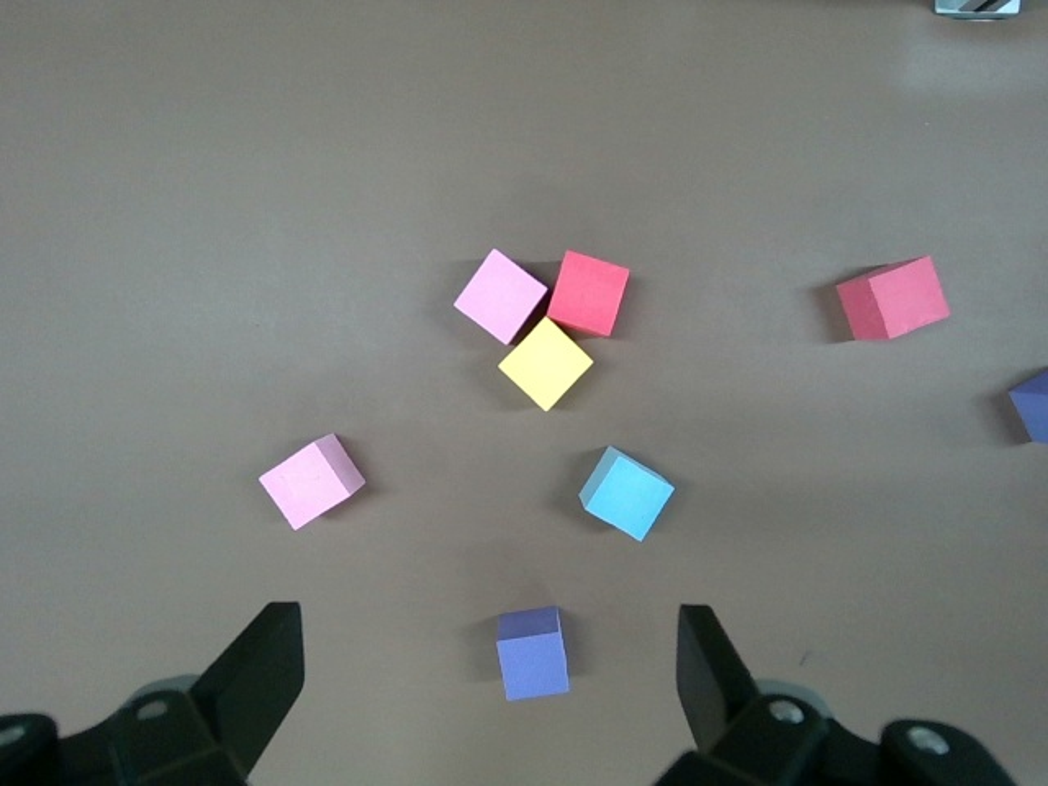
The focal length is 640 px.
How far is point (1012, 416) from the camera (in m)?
0.644
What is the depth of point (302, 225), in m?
0.616
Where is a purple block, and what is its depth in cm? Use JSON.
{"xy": [533, 654], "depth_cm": 59.2}
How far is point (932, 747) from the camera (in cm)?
9.3
